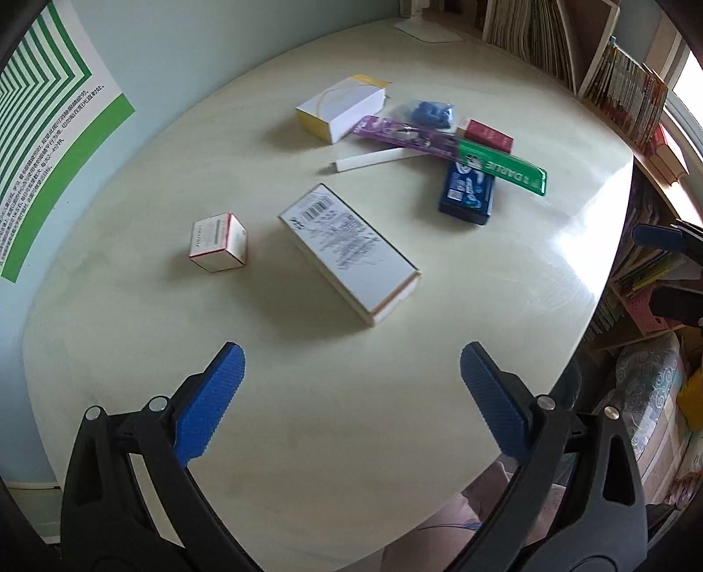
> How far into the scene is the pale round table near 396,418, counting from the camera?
around 7.6 inches
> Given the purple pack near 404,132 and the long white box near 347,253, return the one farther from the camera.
the purple pack
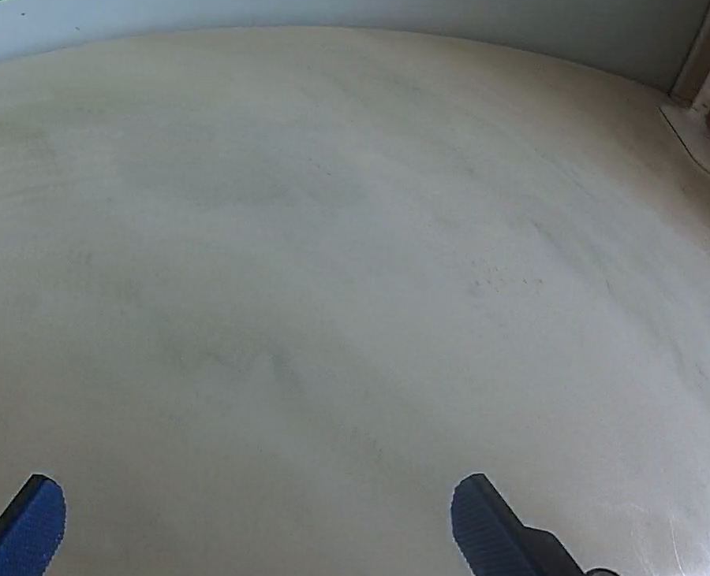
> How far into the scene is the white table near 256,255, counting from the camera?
around 10.5 inches
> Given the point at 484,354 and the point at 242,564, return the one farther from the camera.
the point at 484,354
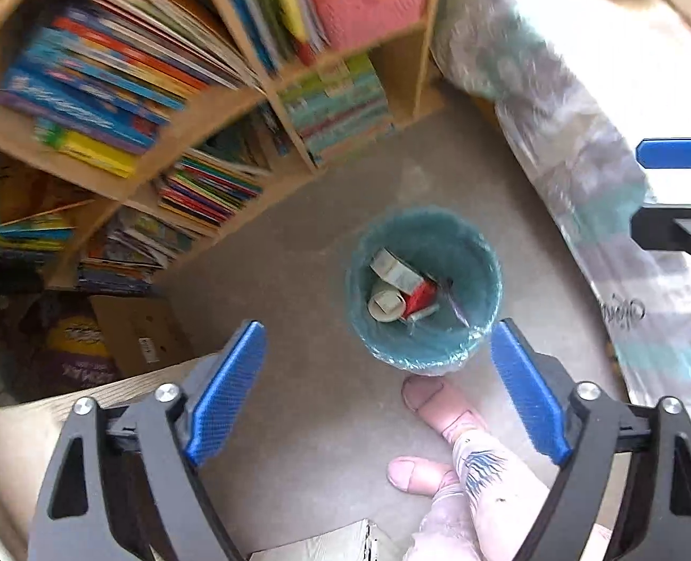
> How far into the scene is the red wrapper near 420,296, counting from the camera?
around 25.6 inches
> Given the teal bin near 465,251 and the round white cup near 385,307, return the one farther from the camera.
the round white cup
